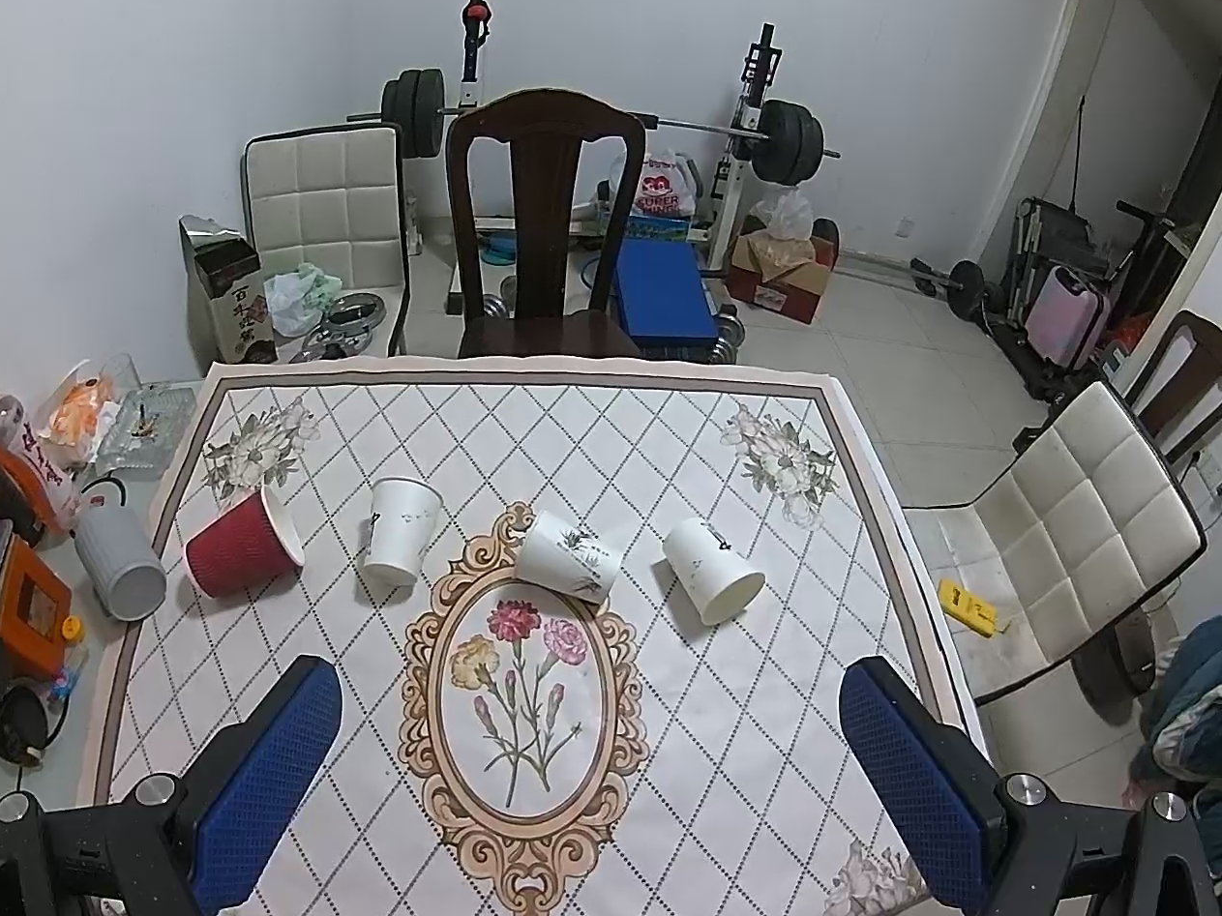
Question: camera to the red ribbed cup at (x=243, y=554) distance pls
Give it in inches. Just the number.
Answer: 19.4

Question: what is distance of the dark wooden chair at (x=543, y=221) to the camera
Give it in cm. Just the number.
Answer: 123.1

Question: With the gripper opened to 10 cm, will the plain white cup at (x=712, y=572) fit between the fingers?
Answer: Yes

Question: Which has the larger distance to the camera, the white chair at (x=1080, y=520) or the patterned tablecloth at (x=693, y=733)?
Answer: white chair

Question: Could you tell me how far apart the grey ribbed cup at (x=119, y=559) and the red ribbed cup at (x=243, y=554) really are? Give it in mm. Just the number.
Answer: 144

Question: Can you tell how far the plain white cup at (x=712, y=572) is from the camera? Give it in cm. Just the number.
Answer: 54.0

